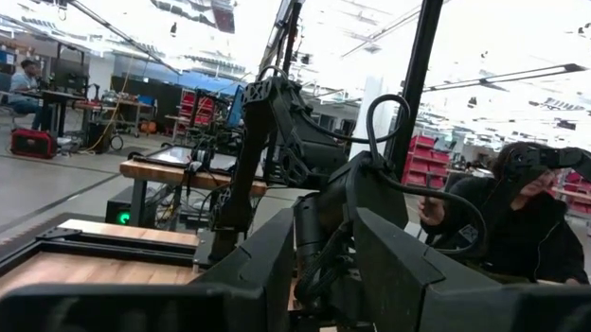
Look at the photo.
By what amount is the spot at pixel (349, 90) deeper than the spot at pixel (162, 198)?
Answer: Roughly 3.08 metres.
